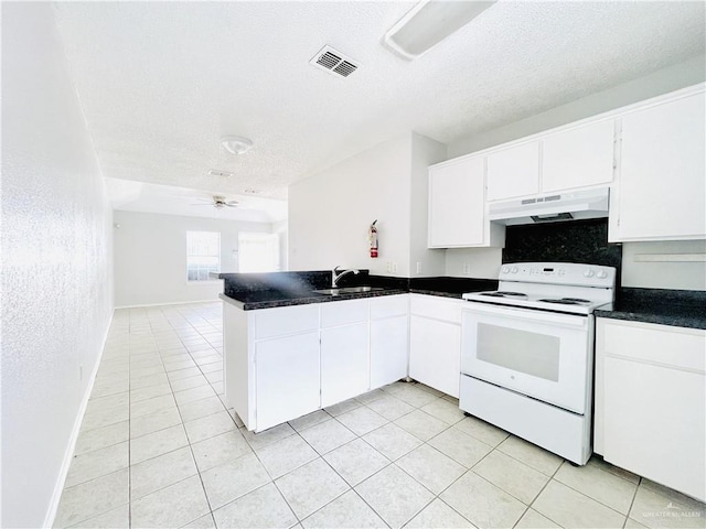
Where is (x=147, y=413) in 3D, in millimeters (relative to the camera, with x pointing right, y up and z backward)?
(-1676, -1218, -2334)

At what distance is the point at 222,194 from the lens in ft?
18.2

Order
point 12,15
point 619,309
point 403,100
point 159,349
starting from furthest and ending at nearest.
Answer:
point 159,349 > point 403,100 > point 619,309 > point 12,15

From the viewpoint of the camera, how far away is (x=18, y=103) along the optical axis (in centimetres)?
108

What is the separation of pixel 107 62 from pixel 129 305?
6962mm

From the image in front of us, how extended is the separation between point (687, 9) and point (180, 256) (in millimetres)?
9085

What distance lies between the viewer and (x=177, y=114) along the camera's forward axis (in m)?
2.57

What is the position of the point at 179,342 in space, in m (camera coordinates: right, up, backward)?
(-2.62, -1.17, -4.31)

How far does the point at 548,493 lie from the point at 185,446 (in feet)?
7.25

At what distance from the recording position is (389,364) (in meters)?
2.68

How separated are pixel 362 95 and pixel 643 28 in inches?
67.4

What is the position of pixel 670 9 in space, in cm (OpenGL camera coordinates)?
(169, 136, -152)

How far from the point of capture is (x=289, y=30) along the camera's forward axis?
1.64m

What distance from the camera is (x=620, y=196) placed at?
74.9 inches

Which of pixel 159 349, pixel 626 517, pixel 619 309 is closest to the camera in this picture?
pixel 626 517

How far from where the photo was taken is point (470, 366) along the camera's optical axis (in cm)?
225

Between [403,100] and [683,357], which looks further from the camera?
[403,100]

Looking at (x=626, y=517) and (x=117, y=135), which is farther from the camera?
(x=117, y=135)

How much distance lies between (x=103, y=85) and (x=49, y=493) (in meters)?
2.58

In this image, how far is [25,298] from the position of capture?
110 centimetres

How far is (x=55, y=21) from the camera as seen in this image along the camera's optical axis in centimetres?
155

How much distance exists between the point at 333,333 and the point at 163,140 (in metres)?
2.80

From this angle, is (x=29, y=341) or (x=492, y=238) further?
(x=492, y=238)
